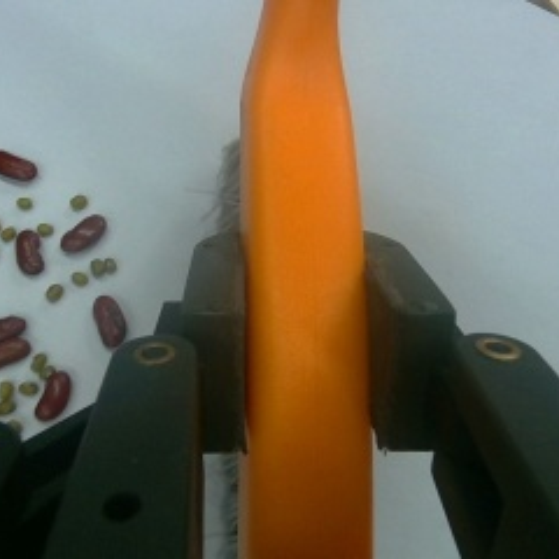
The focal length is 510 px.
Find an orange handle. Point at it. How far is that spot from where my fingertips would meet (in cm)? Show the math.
Where the fingertips would meet: at (297, 308), depth ≈ 11.2 cm
Orange handle: at (308, 460), depth ≈ 8.2 cm
Ahead = object depth − fingertip depth = 8.2 − 11.2 = -3.0 cm
Right of the fingertips ≈ -0.1 cm
Down from the fingertips ≈ 2.3 cm
Total distance = √(ahead² + right² + down²) = √((-3.0)² + (-0.1)² + 2.3²) = 3.8 cm
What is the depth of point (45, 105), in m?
0.186
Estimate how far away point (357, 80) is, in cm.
20.9
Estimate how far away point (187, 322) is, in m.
0.076
